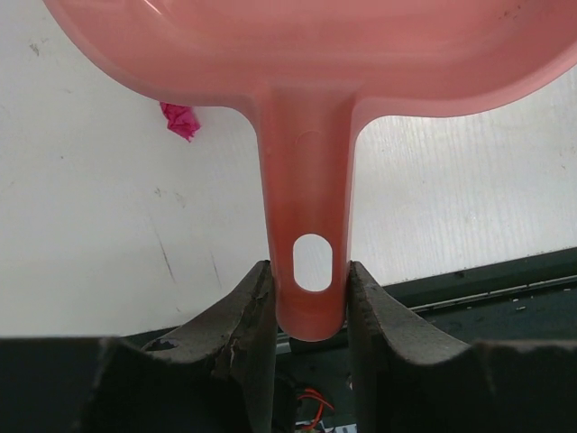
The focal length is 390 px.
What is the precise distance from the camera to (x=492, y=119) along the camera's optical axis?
29.5 centimetres

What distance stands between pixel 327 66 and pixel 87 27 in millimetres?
63

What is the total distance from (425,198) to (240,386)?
0.28 metres

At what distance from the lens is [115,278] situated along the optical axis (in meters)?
0.36

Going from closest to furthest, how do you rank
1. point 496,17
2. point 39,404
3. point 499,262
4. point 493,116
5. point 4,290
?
1. point 39,404
2. point 496,17
3. point 493,116
4. point 499,262
5. point 4,290

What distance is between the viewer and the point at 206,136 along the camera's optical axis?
325mm

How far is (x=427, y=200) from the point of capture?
12.39 inches

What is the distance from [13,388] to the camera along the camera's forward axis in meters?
0.03

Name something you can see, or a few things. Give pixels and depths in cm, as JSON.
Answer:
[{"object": "pink dustpan", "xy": [328, 54], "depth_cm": 11.2}]

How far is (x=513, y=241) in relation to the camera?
313 millimetres

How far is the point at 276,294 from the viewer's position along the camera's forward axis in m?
0.12

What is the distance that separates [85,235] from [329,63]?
31.9cm

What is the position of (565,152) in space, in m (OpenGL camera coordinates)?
(0.221, 0.051, -0.293)

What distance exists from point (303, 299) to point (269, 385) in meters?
0.03

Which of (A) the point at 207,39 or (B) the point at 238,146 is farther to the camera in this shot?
(B) the point at 238,146

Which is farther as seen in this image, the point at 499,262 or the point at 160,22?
the point at 499,262

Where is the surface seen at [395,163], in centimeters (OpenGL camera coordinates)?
(8.7, 4.2, -31.2)

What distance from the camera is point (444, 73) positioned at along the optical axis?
0.10 metres
